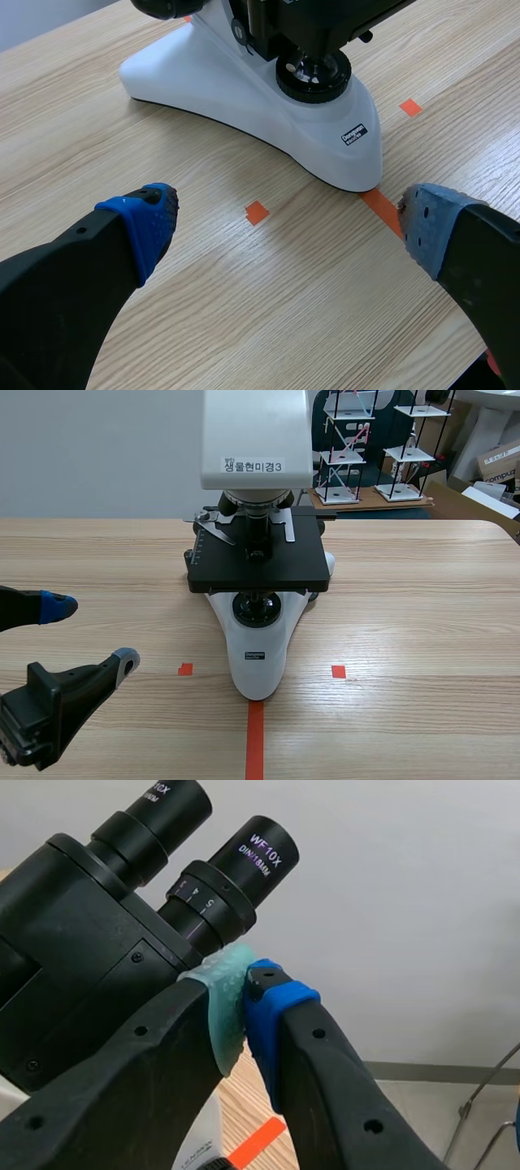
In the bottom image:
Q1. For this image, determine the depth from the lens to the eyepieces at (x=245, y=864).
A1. Looking through the camera, the eyepieces at (x=245, y=864) are about 185mm away.

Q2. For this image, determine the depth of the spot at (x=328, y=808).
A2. Looking through the camera, the spot at (x=328, y=808) is about 1000mm away.

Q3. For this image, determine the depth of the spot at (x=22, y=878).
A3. Looking through the camera, the spot at (x=22, y=878) is about 150mm away.

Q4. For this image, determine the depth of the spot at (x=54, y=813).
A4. Looking through the camera, the spot at (x=54, y=813) is about 1032mm away.

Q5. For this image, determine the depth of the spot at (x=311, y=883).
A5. Looking through the camera, the spot at (x=311, y=883) is about 1126mm away.

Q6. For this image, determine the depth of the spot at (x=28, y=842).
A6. Looking through the camera, the spot at (x=28, y=842) is about 1078mm away.

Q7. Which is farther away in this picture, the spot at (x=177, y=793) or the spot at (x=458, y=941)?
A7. When the spot at (x=177, y=793) and the spot at (x=458, y=941) are compared by camera distance, the farther is the spot at (x=458, y=941).

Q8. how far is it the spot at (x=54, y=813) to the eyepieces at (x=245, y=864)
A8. A straight line from the spot at (x=54, y=813) to the eyepieces at (x=245, y=864) would be 1004mm long.

